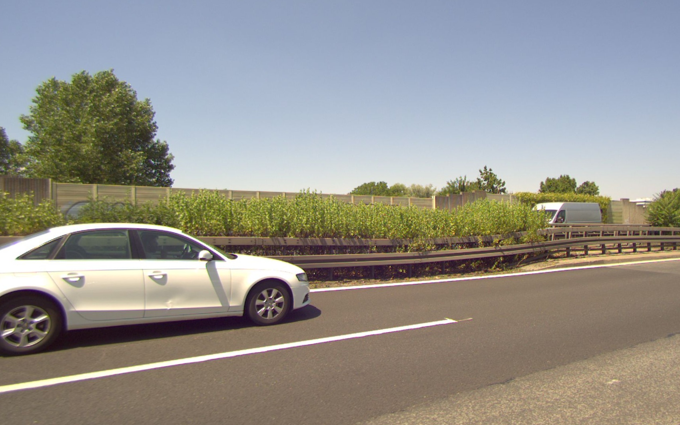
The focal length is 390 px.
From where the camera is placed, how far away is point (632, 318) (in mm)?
5987

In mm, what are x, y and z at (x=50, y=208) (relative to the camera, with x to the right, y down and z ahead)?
(-5566, -76, 7870)

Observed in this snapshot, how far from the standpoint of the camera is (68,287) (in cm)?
494

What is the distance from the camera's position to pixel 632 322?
5794mm

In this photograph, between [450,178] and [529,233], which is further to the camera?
[450,178]

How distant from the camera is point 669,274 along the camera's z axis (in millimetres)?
10880

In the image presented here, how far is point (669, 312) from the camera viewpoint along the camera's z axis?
640 centimetres

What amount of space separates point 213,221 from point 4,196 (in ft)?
13.1

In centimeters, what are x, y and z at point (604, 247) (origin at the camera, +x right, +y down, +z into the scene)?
(1218, 156, 1753)

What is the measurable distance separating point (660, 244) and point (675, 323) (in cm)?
1837

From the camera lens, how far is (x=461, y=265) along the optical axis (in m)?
13.0

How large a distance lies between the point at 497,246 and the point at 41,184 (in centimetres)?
2483

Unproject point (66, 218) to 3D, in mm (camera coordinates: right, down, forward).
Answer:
(-5321, 112, 7941)

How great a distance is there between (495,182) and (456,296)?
4900cm

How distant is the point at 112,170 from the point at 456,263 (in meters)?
29.9

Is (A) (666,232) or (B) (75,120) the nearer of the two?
(A) (666,232)

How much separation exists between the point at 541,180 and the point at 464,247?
5201cm

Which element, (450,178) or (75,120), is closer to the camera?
(75,120)

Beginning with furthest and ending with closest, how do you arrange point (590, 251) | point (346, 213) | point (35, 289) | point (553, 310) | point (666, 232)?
1. point (666, 232)
2. point (590, 251)
3. point (346, 213)
4. point (553, 310)
5. point (35, 289)

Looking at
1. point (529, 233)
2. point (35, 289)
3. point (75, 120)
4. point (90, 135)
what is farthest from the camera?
point (75, 120)

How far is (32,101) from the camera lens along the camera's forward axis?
3175 centimetres

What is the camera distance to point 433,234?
39.6 feet

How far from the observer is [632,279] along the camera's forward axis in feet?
33.0
